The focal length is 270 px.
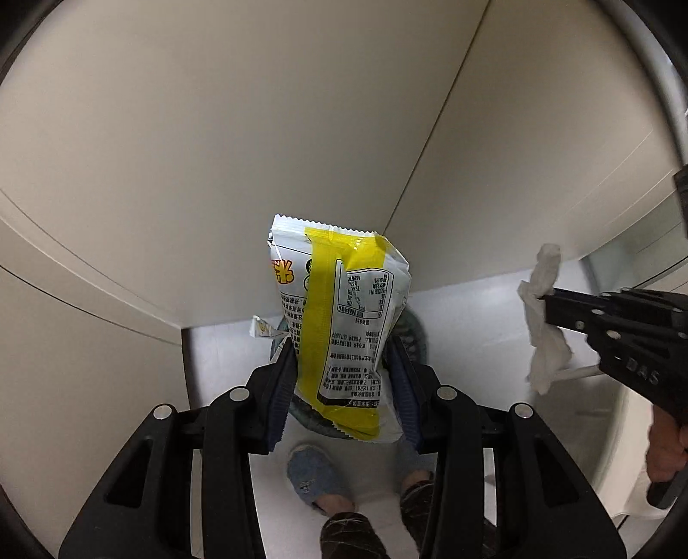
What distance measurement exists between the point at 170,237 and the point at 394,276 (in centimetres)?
24.4

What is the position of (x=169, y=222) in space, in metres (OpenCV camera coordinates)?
(-0.165, -0.057, 0.211)

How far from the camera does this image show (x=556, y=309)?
12.2cm

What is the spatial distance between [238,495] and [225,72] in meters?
0.175

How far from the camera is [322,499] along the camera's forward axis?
1.600 feet

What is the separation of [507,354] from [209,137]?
92.7 centimetres

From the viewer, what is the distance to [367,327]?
102mm

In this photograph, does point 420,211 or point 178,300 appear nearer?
point 420,211

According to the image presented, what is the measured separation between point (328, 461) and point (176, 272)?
561mm

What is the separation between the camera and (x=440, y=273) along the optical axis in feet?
1.795

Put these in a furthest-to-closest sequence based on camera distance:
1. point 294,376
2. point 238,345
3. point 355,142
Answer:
point 238,345, point 355,142, point 294,376

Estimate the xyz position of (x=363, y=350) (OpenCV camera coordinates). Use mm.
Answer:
(9, 27, 104)

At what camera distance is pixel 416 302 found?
29.65 inches

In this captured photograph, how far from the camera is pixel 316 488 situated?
0.501 metres

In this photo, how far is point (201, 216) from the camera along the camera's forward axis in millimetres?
218

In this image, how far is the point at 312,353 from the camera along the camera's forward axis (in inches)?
4.09

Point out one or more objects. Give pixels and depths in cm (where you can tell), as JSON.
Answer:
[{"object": "dark teal wastebasket", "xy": [415, 340]}, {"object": "yellow-and-white snack wrapper", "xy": [344, 326], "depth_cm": 10.1}, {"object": "pale grey floor", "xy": [474, 318], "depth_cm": 75.8}]

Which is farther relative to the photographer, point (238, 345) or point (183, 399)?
point (238, 345)
